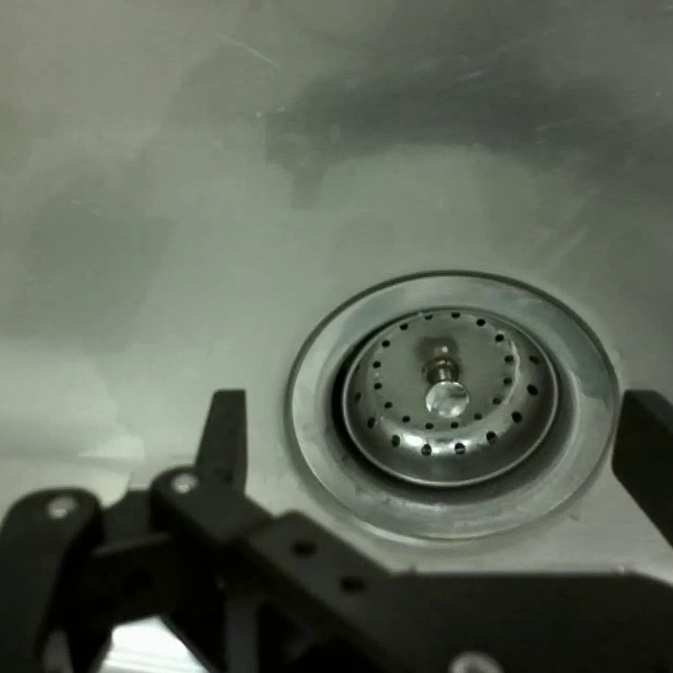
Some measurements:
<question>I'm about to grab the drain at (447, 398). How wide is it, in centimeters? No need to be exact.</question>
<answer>8 cm</answer>
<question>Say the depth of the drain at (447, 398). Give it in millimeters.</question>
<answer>254 mm</answer>
